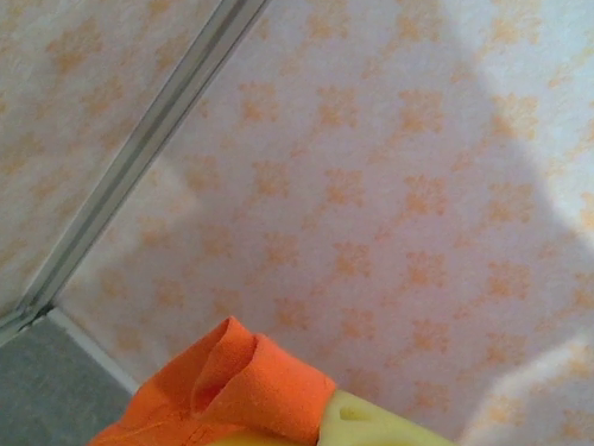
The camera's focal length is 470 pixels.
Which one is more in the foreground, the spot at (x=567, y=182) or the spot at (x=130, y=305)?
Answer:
The spot at (x=567, y=182)
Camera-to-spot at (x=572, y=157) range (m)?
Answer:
0.48 m
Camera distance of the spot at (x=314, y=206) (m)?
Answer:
0.58 m
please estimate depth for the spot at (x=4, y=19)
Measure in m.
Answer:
0.30 m
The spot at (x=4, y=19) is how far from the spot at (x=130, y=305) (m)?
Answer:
0.49 m
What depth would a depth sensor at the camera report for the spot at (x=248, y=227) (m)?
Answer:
0.62 m
